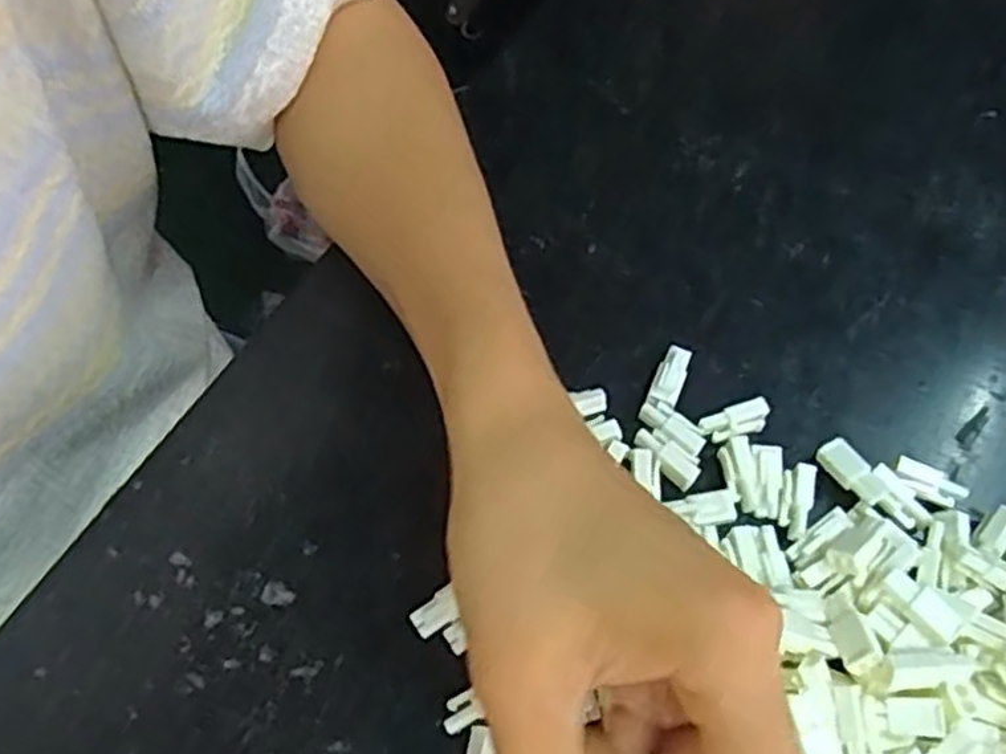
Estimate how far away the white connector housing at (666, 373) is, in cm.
31.0
